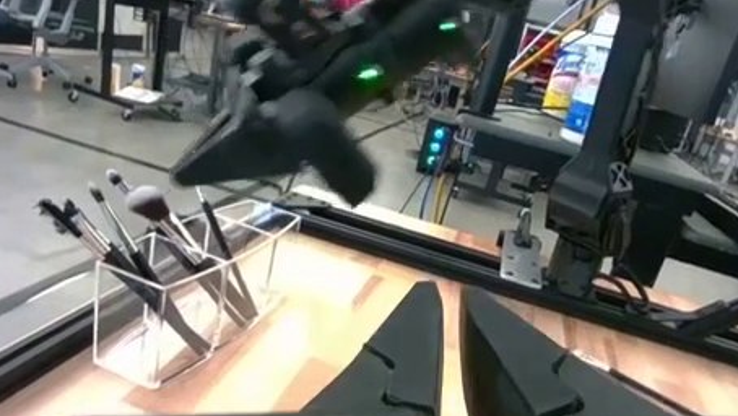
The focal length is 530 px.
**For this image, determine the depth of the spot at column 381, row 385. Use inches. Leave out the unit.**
2.5

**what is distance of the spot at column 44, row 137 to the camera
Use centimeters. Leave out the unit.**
329.4

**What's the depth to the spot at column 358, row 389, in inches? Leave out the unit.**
2.5

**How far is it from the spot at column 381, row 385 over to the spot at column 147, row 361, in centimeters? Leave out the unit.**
36.4

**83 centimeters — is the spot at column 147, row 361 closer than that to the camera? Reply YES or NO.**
YES

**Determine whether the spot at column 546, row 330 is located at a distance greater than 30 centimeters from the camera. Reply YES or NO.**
YES

